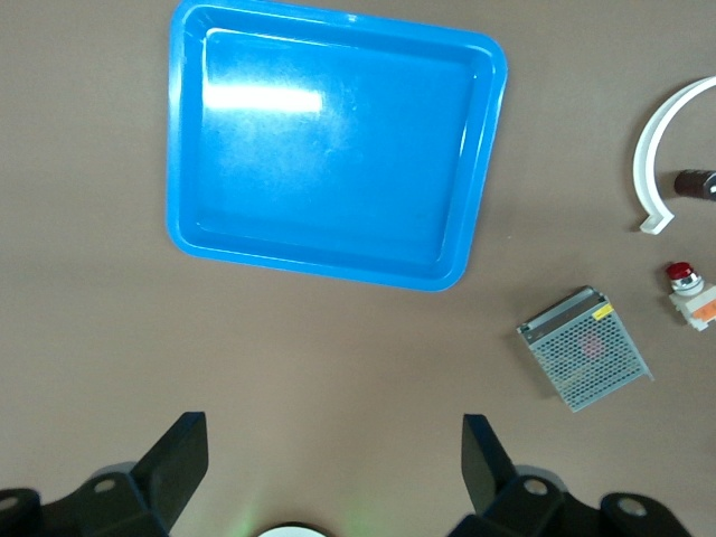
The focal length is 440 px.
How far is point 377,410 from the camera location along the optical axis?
1.865ft

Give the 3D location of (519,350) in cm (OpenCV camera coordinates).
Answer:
(19.7, 9.7, 53.9)

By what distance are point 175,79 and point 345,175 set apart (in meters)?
0.20

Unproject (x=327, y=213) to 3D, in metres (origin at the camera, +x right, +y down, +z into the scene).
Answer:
(-0.039, -0.069, 0.496)

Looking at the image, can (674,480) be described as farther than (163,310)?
Yes

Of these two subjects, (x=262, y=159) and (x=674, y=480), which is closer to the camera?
(x=262, y=159)

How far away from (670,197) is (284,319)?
18.40 inches

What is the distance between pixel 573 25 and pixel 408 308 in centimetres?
34.7

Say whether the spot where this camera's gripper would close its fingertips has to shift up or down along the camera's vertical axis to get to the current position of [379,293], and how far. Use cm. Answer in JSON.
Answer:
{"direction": "up", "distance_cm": 3.8}

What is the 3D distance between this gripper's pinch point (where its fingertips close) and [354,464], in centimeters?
47.4

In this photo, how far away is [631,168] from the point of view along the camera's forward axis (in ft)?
1.56

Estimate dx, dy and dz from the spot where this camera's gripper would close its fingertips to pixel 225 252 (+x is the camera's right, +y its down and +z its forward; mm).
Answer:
(-141, -86, 317)

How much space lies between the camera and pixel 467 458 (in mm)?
143

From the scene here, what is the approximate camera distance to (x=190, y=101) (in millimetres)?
452

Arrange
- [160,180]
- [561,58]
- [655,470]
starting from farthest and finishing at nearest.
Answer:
[655,470] → [160,180] → [561,58]

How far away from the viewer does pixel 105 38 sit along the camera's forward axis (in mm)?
452

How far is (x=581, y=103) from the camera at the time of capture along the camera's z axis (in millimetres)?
458

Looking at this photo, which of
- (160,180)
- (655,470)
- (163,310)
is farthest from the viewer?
(655,470)

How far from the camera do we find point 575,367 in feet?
1.65

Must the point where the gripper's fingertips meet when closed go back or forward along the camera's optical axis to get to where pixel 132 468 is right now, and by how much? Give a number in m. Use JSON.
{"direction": "back", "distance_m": 0.048}

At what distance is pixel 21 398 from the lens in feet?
1.89

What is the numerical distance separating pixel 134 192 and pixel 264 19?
0.786ft

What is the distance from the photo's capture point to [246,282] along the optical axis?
52.3cm

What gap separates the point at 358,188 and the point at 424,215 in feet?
0.27

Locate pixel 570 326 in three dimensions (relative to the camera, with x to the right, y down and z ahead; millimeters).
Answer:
(235, 60, 487)

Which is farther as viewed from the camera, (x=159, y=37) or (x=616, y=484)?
(x=616, y=484)

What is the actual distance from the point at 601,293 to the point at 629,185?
0.409 feet
